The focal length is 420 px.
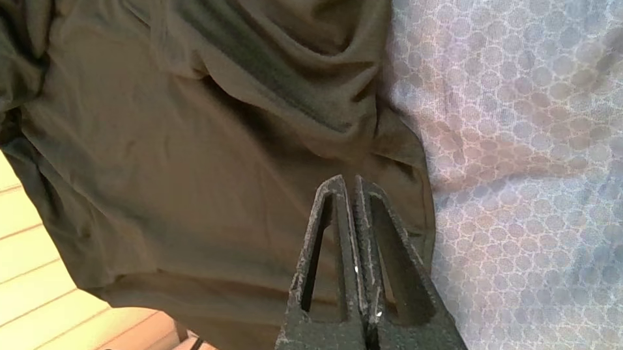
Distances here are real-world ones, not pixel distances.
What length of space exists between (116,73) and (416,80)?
0.749 ft

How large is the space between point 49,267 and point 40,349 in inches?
10.01

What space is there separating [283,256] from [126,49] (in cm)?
18.0

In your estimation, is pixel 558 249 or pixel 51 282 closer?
pixel 558 249

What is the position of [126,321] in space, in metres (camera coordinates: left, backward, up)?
(0.638, -1.432, -0.505)

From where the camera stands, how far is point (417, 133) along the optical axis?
190 millimetres

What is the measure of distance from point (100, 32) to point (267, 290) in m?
0.218

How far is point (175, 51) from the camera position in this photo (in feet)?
0.798

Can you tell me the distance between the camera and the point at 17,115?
408 mm

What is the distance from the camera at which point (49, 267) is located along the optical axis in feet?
3.888

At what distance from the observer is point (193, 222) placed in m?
0.302

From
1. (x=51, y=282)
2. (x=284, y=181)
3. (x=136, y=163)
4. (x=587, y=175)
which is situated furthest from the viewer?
(x=51, y=282)

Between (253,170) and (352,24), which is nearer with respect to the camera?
(352,24)

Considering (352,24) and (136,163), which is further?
(136,163)

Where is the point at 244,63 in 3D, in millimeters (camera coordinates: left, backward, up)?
(33, -207, 54)

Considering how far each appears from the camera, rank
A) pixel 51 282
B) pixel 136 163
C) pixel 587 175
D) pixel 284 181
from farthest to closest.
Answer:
pixel 51 282 > pixel 136 163 > pixel 284 181 > pixel 587 175

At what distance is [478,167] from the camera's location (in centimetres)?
17.4

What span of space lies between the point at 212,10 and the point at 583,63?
0.171m

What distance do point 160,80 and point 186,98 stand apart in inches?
1.07

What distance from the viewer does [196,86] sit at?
254 mm

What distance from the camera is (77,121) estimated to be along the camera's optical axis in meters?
0.359

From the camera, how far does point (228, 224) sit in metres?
0.279

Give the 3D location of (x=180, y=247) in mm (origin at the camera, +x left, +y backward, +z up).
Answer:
(98, -314, -55)
